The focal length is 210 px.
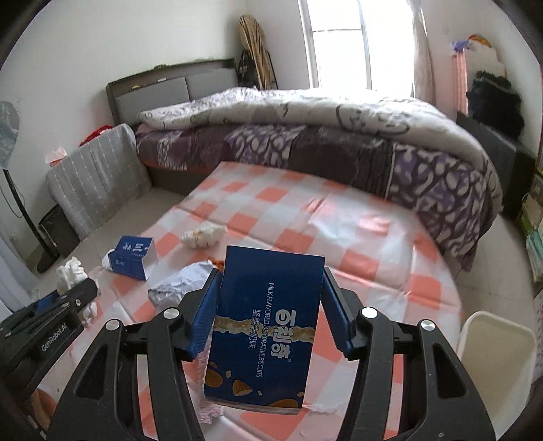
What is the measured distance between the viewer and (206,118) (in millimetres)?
834

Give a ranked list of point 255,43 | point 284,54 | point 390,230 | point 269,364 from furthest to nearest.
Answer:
point 284,54
point 255,43
point 390,230
point 269,364

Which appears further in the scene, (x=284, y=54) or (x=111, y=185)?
(x=284, y=54)

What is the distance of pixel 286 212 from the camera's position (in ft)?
1.320

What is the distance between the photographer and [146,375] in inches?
7.17

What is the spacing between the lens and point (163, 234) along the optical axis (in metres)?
0.412

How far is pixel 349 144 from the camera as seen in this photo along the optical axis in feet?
1.511

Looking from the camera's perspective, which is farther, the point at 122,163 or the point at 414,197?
the point at 122,163

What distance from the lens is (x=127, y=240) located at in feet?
1.164

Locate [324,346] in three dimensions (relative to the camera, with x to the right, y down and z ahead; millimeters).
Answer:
(61, 144, 207)

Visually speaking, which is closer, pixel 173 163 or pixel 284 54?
pixel 173 163

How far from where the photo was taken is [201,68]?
1.649 m

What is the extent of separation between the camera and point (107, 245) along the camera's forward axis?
2.818 feet

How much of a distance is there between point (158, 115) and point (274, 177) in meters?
1.184

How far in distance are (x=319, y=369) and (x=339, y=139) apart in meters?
0.485

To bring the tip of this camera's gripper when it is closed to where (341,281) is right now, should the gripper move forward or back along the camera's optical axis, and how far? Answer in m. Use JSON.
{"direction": "forward", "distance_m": 0.144}

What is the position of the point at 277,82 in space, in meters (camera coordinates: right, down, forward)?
(0.081, -1.873, 2.360)

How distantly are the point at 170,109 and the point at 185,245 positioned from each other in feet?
4.621

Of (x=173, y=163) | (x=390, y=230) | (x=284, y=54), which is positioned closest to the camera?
(x=390, y=230)

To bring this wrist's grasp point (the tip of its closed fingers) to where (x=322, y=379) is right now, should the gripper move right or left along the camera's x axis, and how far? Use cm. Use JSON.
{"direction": "right", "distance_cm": 5.4}

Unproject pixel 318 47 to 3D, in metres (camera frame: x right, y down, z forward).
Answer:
(0.577, -2.138, 1.849)

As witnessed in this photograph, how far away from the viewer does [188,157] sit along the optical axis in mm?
811

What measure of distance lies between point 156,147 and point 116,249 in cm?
85.3

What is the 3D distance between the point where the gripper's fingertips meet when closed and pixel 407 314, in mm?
210

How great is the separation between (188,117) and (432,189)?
1.069m

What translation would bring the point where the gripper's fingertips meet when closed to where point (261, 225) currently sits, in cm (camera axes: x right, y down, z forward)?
(-2.1, -3.1, 25.7)

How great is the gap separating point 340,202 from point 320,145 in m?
0.177
